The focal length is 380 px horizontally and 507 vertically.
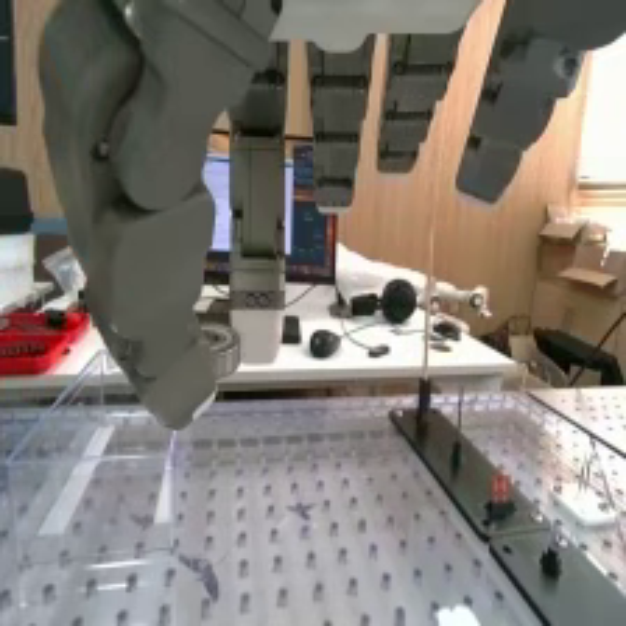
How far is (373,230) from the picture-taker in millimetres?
2684

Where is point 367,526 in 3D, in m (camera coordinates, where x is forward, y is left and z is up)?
(0.311, -0.041, -0.132)

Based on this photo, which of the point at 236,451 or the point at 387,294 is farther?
the point at 387,294

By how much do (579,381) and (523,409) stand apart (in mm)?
2055

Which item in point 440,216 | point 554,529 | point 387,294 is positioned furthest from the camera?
point 440,216

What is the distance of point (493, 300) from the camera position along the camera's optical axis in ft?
10.257

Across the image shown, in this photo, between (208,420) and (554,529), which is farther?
(208,420)

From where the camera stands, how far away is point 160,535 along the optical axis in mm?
285

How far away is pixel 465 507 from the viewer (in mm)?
329

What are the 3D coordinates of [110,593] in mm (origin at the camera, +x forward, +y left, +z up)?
(242, 132, -136)

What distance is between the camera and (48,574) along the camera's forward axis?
0.251 m

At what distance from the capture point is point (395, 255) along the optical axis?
2.748 m

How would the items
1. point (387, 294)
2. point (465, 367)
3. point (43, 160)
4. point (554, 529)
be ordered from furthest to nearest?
point (43, 160)
point (387, 294)
point (465, 367)
point (554, 529)

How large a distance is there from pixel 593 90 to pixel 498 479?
146.71 inches

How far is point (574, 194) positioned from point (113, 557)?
148.73 inches

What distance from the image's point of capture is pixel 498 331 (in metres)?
3.129

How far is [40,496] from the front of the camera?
1.023 feet

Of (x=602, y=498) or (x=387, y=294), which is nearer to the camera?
(x=602, y=498)

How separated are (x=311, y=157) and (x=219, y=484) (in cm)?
88.5

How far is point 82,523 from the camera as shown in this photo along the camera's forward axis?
0.950 feet

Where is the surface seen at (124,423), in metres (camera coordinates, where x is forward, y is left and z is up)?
(0.419, 0.212, -0.093)

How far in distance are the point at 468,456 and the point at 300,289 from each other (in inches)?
35.78

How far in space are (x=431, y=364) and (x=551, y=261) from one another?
8.958 feet
